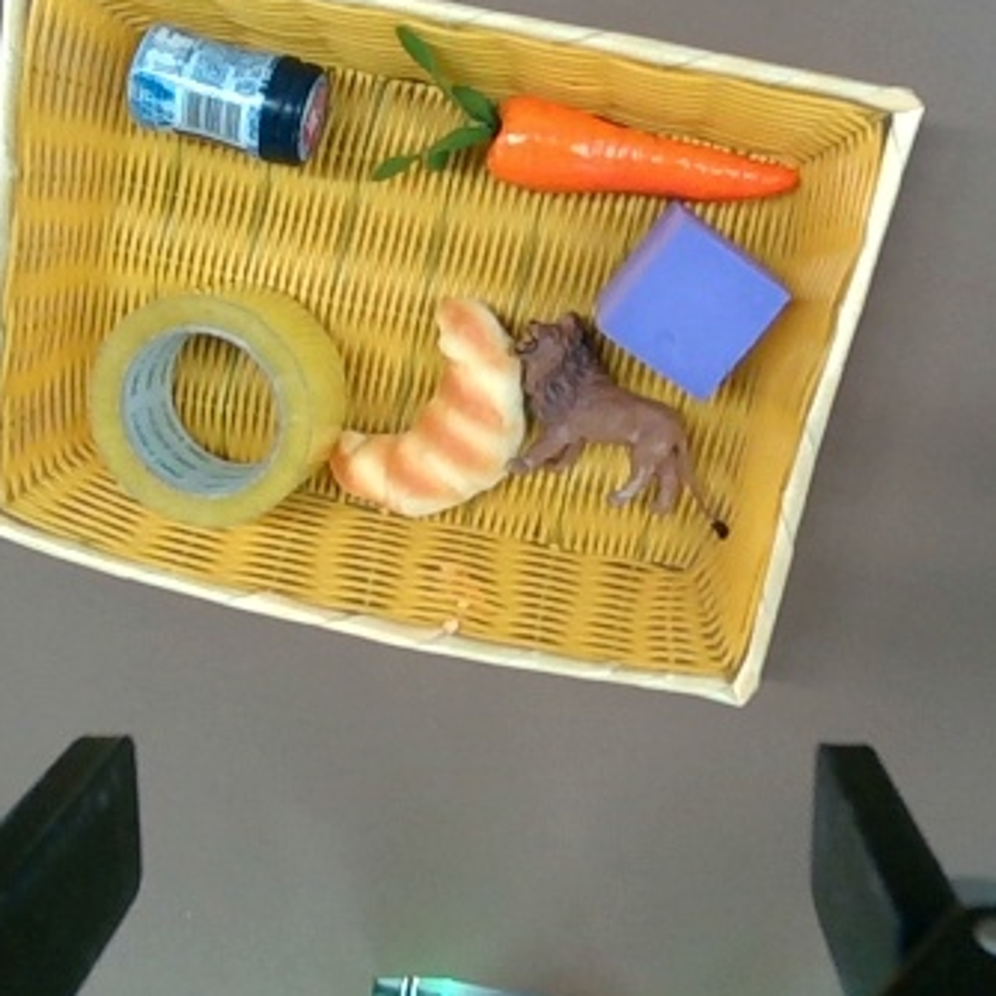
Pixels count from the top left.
If the screen darkens row by row starting at the bottom, which of the toy croissant or the toy carrot goes dark first? the toy croissant
If the brown toy animal were exchanged with the tape, would the brown toy animal have to travel rightward in the camera's view? no
To shrink the gap between the tape and the brown toy animal, which way in the picture should the tape be slid, right or left? right
Suppose a calibration error shifted a marker from the toy carrot to the toy croissant. In which direction is the shift, right or left? left
